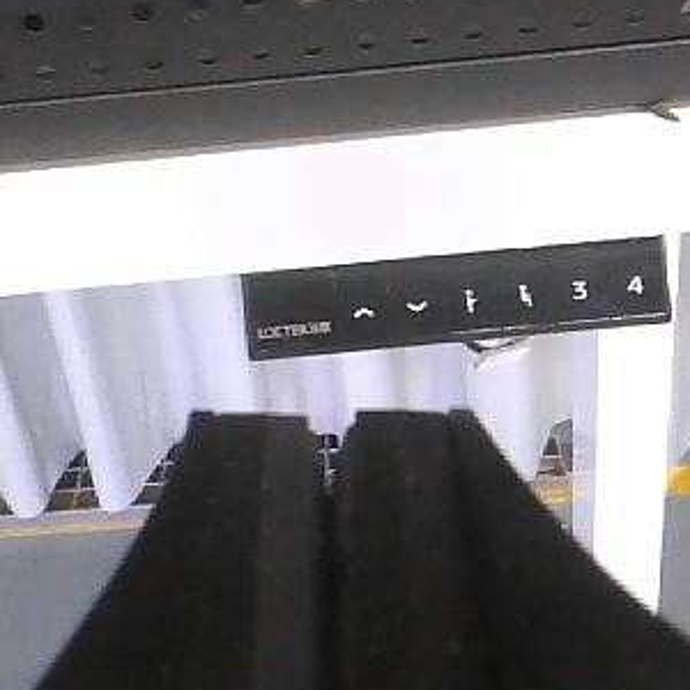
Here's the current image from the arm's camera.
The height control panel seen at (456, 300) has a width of 2.6cm.
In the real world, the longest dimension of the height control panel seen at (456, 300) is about 12.8cm.
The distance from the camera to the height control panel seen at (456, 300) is 34.6cm.
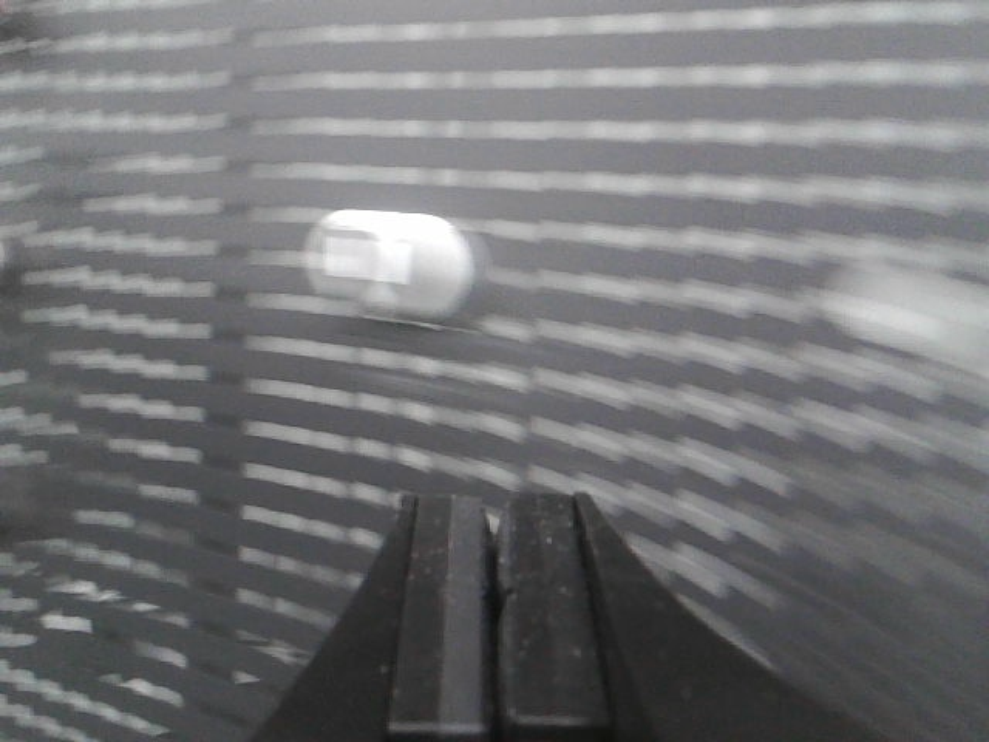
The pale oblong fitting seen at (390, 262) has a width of 3.6cm.
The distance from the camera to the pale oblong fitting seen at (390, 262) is 23.1cm.
